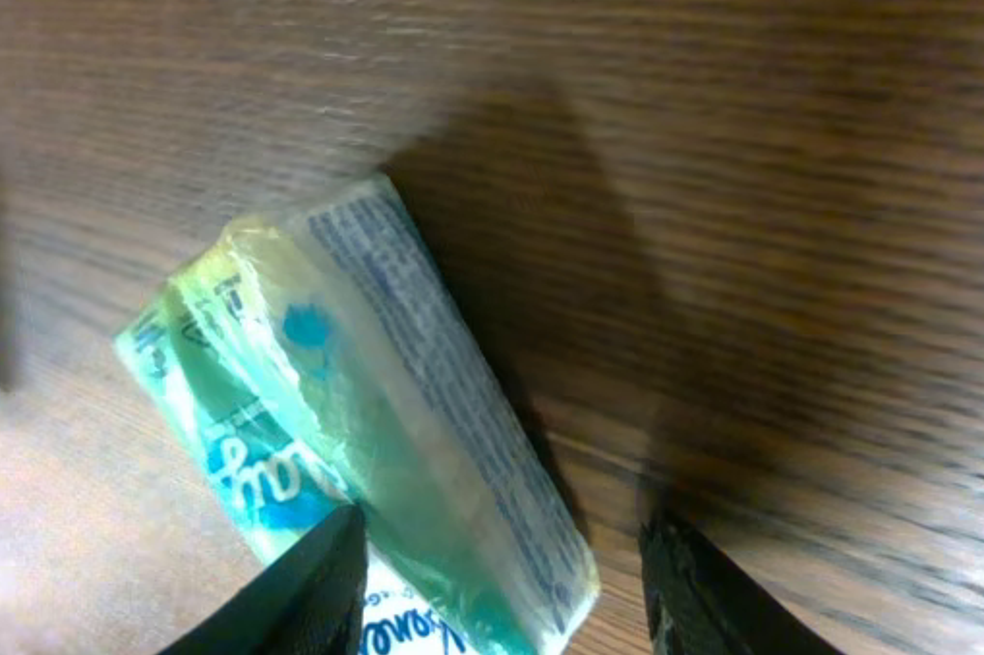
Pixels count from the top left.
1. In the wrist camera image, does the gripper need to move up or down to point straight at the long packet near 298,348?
up
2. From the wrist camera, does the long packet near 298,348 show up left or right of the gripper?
left
